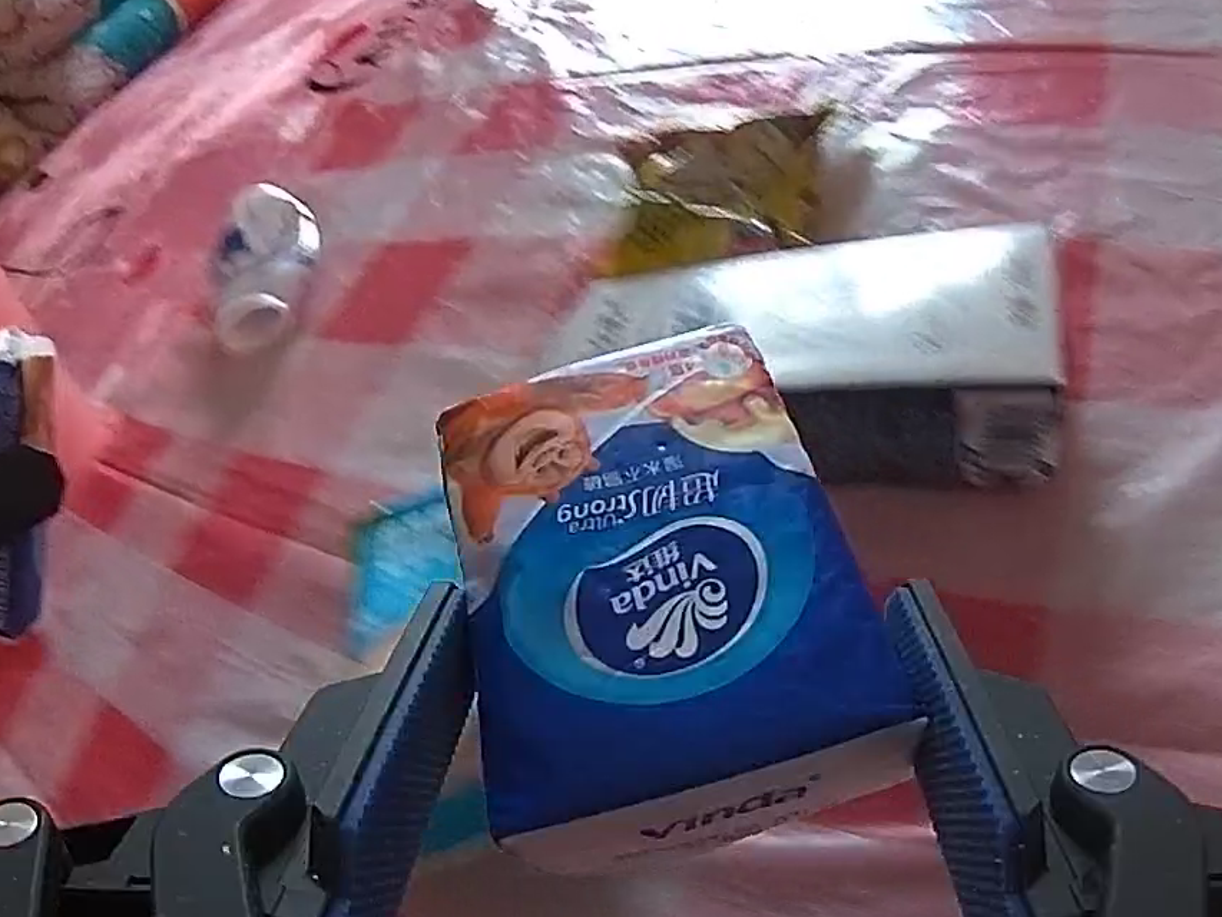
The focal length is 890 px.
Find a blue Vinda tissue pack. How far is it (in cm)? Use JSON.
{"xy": [671, 579], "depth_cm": 10.9}
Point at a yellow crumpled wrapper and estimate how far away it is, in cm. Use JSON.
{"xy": [728, 178], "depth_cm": 26.6}
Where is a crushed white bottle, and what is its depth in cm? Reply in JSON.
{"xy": [262, 264], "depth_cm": 35.5}
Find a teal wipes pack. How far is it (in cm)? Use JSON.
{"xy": [398, 565], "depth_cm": 20.6}
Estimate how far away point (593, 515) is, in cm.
11.7
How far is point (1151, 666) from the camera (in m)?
0.155
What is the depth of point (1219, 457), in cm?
17.7
